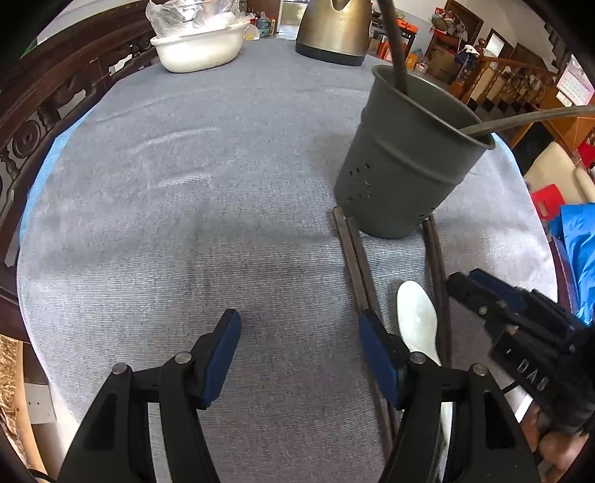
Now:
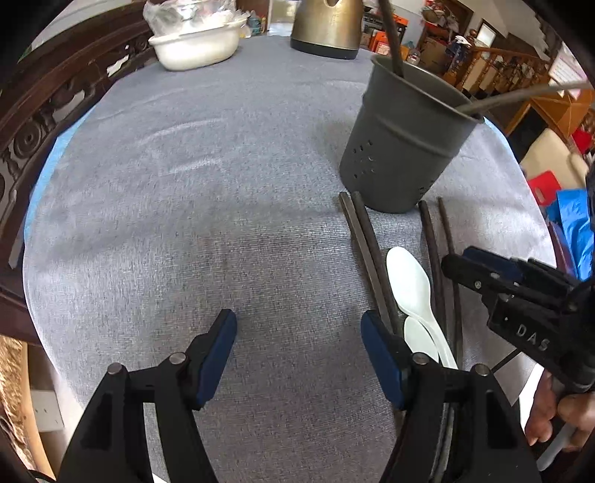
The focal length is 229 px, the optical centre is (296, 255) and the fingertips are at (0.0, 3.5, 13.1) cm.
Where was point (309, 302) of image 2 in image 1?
[292, 332]
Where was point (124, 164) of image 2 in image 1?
[116, 173]
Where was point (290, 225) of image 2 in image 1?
[276, 251]
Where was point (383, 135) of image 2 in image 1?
[381, 158]
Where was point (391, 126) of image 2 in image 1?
[390, 150]
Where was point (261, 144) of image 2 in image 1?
[253, 158]
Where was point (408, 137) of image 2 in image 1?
[408, 162]
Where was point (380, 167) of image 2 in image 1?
[377, 192]
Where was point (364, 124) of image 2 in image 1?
[361, 145]
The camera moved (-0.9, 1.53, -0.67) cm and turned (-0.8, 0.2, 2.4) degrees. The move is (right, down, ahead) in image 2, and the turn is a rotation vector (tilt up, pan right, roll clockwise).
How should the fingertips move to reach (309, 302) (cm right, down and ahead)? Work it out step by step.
Match in image 1: (292, 332)
Lens distortion: too large to triangulate
Depth by eye ≈ 13.2 cm
Right of the camera = (x - centre x) * depth / focal length = (309 - 296) * 13.2 / 229 = 0.7 cm
Down from the camera = (y - centre y) * depth / focal length = (302 - 255) * 13.2 / 229 = 2.7 cm
Offset = (right, down, depth) - fingertips = (0.7, 2.7, 13.2) - (0.0, 3.5, 13.1) = (0.7, -0.8, 0.1) cm
Between the fingers? yes
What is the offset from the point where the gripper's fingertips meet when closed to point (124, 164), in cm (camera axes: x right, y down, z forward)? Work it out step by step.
Match in image 1: (116, 173)
Lens distortion: too large to triangulate
Depth by eye ≈ 16.0 cm
Right of the camera ≈ -16.5 cm
Down from the camera ≈ -8.7 cm
Offset = (right, down, depth) - fingertips = (-16.5, -8.7, 16.0) - (0.0, 3.5, 13.1) = (-16.5, -12.2, 2.9) cm
Between the fingers? no
